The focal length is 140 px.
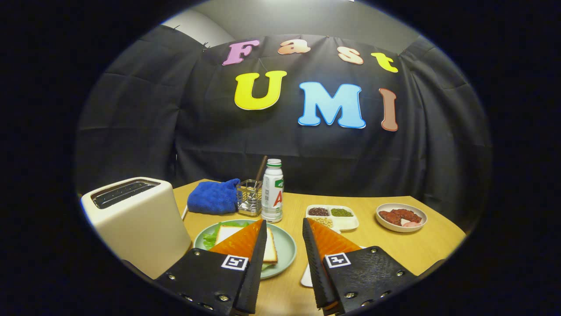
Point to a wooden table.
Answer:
(394,250)

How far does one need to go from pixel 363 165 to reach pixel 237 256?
0.81 metres

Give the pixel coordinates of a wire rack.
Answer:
(250, 199)

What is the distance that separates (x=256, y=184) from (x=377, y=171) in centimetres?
68.3

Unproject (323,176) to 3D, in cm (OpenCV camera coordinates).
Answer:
(21.0, 7.7, 74.9)

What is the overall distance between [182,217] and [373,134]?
953mm

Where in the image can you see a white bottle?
[273,191]

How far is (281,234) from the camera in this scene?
29.0cm

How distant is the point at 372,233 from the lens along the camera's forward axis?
0.30m

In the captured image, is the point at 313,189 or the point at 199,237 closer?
the point at 199,237

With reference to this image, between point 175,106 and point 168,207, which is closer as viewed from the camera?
point 168,207

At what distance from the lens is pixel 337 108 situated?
68.7 cm

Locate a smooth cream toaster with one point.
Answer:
(138, 221)

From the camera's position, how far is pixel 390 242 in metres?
0.24

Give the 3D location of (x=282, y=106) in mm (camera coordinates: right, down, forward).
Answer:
(-9, -360, 733)

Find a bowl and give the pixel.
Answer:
(401, 217)

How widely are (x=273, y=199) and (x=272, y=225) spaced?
0.09 meters

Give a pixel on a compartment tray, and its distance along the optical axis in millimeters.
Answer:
(348, 224), 355 millimeters

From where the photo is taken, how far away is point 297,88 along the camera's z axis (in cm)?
71.2

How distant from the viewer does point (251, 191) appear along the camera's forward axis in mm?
401

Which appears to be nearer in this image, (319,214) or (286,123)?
(319,214)

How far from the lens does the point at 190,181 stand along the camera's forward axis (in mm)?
849

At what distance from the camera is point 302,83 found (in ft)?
2.31
